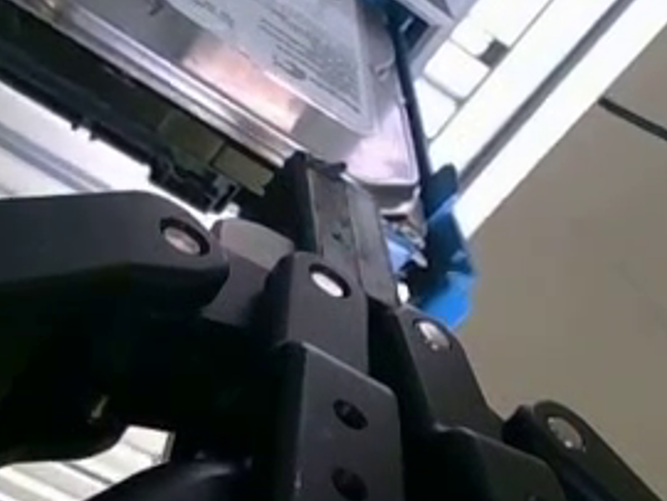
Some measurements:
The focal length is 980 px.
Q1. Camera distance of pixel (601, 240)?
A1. 133 cm

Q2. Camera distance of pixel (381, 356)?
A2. 12 cm

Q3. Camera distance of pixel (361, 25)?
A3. 25 cm

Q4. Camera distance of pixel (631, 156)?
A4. 126 cm

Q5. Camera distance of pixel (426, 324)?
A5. 13 cm

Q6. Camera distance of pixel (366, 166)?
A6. 19 cm

